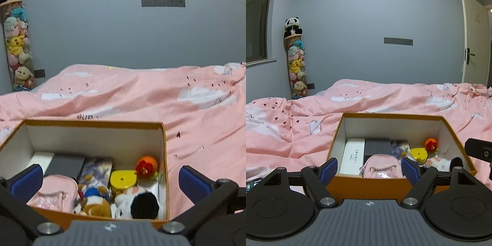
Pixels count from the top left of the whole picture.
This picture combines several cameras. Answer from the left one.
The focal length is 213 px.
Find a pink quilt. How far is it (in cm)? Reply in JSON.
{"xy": [228, 123], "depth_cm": 55.3}
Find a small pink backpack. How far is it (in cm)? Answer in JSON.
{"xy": [54, 195], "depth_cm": 32.5}
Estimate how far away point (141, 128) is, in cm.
40.2
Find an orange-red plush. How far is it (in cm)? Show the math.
Position in the image: (146, 166)
Endpoints: (144, 179), (149, 155)
Apparent span = √((149 - 144)² + (179 - 155)²) = 25 px
Actual span ≈ 4.7 cm
Distance from the camera = focal length · actual span / apparent span = 213 · 4.7 / 25 = 40.0 cm
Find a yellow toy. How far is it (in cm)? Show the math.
Position in the image: (122, 180)
Endpoints: (109, 180), (136, 180)
Apparent span = 136 - 109 = 27 px
Actual span ≈ 5.2 cm
Distance from the camera = focal length · actual span / apparent span = 213 · 5.2 / 27 = 41.0 cm
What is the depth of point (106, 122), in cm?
40.8
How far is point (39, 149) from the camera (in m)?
0.475
